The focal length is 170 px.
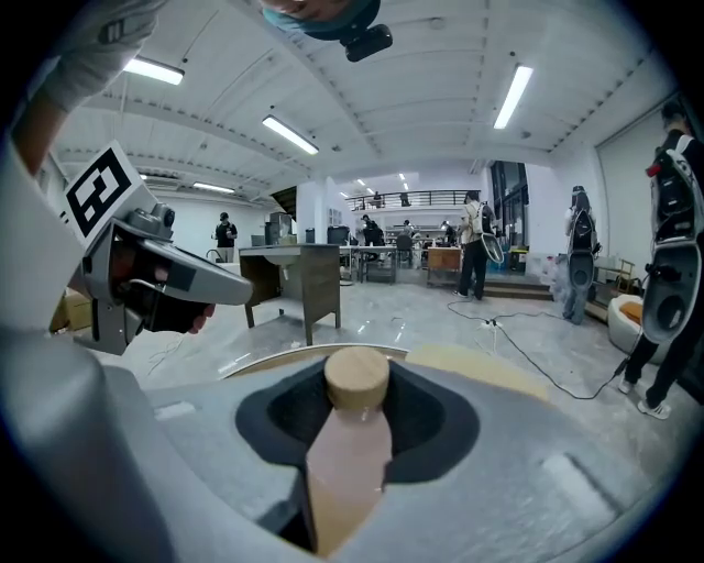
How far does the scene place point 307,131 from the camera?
2441mm

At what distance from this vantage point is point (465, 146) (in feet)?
8.32

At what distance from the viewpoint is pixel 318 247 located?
3.837 feet

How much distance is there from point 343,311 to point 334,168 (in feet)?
12.18

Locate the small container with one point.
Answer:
[355,381]

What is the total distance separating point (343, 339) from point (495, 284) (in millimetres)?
2887

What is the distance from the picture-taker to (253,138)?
7.710ft

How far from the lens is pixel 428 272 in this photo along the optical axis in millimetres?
3218

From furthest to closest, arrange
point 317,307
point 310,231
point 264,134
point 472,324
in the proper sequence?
1. point 310,231
2. point 264,134
3. point 472,324
4. point 317,307

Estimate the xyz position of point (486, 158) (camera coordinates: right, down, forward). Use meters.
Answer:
(2.734, -2.436, 2.486)

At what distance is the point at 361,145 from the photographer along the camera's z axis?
118.21 inches

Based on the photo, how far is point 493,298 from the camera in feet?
7.14

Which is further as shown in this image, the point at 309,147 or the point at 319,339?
the point at 309,147

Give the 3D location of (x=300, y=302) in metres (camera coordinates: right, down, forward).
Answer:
(-0.555, 0.280, 1.606)

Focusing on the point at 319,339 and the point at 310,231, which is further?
the point at 310,231

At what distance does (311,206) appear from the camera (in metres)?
4.74

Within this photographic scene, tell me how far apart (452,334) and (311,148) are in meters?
3.59

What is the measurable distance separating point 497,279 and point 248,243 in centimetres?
772.2
